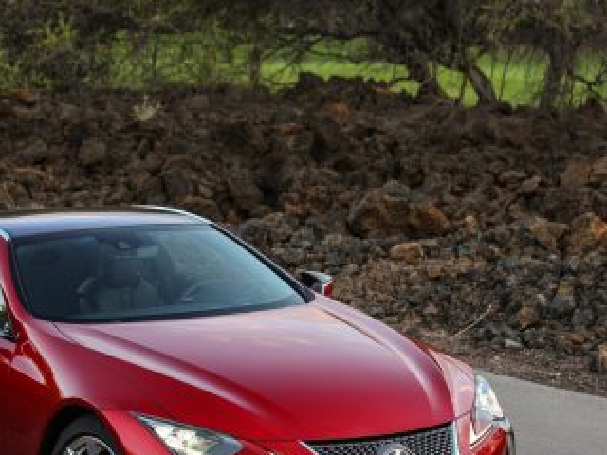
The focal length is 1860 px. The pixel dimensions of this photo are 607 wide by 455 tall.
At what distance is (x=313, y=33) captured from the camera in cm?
3080

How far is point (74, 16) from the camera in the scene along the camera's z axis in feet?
106

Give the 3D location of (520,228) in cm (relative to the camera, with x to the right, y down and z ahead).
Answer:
(192, 1, 1647)

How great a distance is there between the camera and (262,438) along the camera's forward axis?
6.80 meters

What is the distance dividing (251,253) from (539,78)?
20.1 m

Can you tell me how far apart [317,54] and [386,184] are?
11202 mm

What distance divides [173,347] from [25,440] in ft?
2.33

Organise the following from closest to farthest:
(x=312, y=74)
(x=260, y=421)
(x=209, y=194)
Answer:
(x=260, y=421) → (x=209, y=194) → (x=312, y=74)

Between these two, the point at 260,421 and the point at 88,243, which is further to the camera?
the point at 88,243

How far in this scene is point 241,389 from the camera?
7.03 m

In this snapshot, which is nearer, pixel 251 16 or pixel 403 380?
pixel 403 380

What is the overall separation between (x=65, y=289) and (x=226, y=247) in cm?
102

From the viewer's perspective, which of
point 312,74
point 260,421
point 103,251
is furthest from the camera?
point 312,74

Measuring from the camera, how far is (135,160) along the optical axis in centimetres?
2338

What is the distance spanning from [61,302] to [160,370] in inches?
38.8

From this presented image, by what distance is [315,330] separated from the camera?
7.88m

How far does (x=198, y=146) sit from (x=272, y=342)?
15.6 meters

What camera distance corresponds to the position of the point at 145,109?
88.0ft

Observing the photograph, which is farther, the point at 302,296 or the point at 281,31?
the point at 281,31

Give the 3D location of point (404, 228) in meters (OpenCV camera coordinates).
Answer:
(0.97, 0.01, 17.85)

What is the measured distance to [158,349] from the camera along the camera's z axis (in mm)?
7368

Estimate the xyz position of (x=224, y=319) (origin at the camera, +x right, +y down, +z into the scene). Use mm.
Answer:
(-337, 394, 7934)

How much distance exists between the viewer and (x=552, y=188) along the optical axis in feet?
61.4
